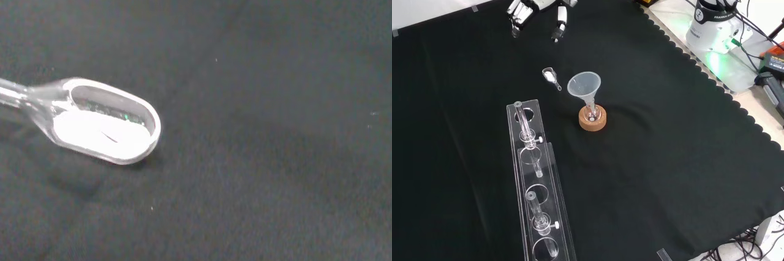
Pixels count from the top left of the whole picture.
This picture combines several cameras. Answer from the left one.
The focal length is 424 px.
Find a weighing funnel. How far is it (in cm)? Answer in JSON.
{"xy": [104, 127], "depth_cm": 21.4}
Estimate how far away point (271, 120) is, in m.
0.256
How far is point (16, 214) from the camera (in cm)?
18.9
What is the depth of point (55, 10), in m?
0.313
